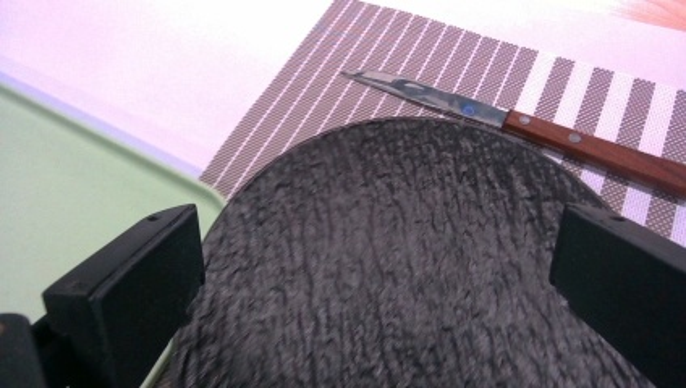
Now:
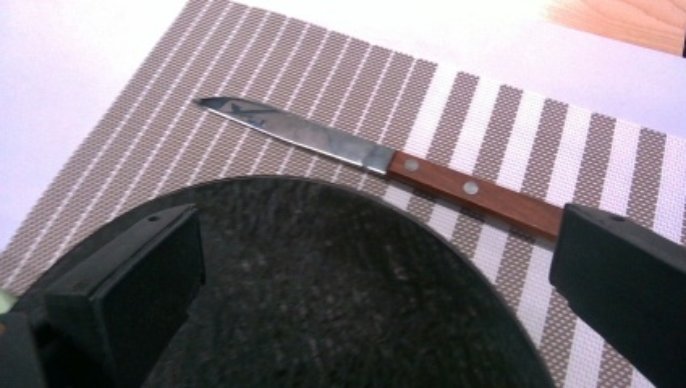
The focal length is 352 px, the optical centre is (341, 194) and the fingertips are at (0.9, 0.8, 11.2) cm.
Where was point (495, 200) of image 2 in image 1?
[595, 147]
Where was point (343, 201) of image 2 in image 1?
[478, 136]
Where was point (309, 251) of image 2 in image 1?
[448, 174]
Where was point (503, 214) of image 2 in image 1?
[603, 158]
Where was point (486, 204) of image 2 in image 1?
[587, 150]
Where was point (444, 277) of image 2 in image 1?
[559, 193]
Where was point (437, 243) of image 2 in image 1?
[554, 167]
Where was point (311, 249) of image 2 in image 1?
[450, 173]
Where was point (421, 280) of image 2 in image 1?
[540, 195]
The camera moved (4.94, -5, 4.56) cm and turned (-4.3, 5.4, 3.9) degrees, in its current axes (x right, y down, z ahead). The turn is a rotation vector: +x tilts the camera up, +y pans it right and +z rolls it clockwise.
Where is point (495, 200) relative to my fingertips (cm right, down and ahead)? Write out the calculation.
In image 1: (595, 147)
Lens distortion: small
Without the rotation = (595, 147) rotated by (4.3, -5.4, -3.9) degrees = (546, 108)
Shift in y = 108 - 200 = -92 px
Pixels from centre = 108 - 194 = -86 px
Depth = (focal length × move down - pixels from centre × move ahead) / shift = (352 × (-5) - (-86) × 4.56) / (-92) = (-1760 - (-392.16)) / (-92) = -1367.84 / (-92) = 14.9 cm
Right of the camera = (x - centre x) × depth / focal length = (495 - 341) × 14.9 / 352 = 6.5 cm
Down from the camera = (y - centre y) × depth / focal length = (200 - 194) × 14.9 / 352 = 0.3 cm
Offset = (right, down, depth) - fingertips = (6.5, 0.3, 14.9) - (0.9, 0.8, 11.2) = (5.6, -0.5, 3.7) cm
Between the fingers? no
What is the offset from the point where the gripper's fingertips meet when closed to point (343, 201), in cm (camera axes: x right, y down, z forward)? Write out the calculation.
In image 1: (478, 136)
Lens distortion: small
Without the rotation = (478, 136) rotated by (4.3, -5.4, -3.9) degrees = (438, 103)
Shift in y = 103 - 201 = -98 px
Pixels from centre = 103 - 194 = -91 px
Depth = (focal length × move down - pixels from centre × move ahead) / shift = (352 × (-5) - (-91) × 4.56) / (-98) = (-1760 - (-414.96)) / (-98) = -1345.04 / (-98) = 13.7 cm
Right of the camera = (x - centre x) × depth / focal length = (343 - 341) × 13.7 / 352 = 0.1 cm
Down from the camera = (y - centre y) × depth / focal length = (201 - 194) × 13.7 / 352 = 0.3 cm
Offset = (right, down, depth) - fingertips = (0.1, 0.3, 13.7) - (0.9, 0.8, 11.2) = (-0.8, -0.5, 2.5) cm
Between the fingers? no
